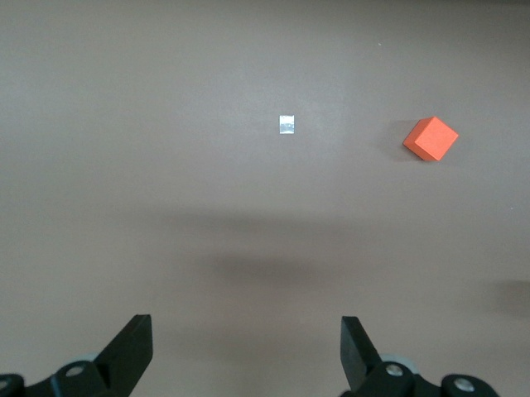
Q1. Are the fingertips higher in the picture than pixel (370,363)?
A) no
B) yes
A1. B)

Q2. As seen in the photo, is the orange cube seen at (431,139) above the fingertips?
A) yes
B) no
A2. A)

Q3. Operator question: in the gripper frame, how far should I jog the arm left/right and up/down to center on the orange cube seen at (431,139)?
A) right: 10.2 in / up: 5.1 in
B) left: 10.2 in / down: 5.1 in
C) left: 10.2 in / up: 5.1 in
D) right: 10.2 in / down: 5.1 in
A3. A)

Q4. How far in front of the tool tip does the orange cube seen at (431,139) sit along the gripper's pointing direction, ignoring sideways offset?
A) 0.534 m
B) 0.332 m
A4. B)

